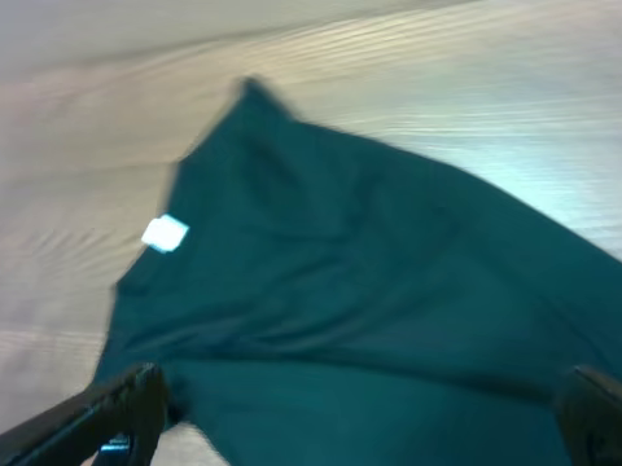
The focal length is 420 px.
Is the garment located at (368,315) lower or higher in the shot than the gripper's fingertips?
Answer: Higher.
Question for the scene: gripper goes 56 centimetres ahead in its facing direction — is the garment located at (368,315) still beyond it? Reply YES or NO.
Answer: NO.
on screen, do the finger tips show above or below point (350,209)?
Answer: Below.
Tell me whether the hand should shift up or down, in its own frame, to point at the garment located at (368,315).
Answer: down
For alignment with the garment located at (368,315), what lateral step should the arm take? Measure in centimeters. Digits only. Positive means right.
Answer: 0.6
